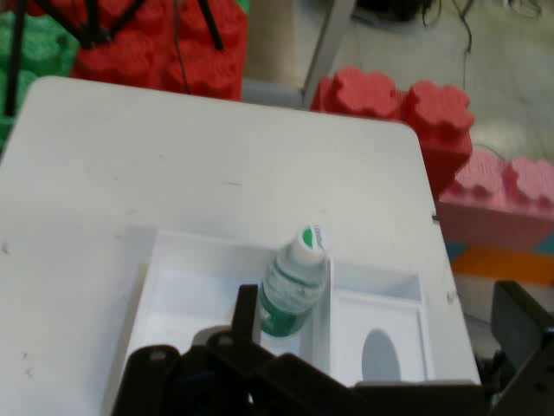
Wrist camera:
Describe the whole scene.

A clear bottle with a green label stands in a divided white tray on a white table. Large red, green and pink toy-style blocks sit on the floor beyond the table. Black gripper parts show along the bottom of the view.

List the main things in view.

bottle, white tray, white table, colorful blocks, black gripper

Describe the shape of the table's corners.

The table's visible corners are rounded.

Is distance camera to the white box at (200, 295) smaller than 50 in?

yep

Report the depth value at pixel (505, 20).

99.9 in

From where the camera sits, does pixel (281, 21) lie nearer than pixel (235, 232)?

nope

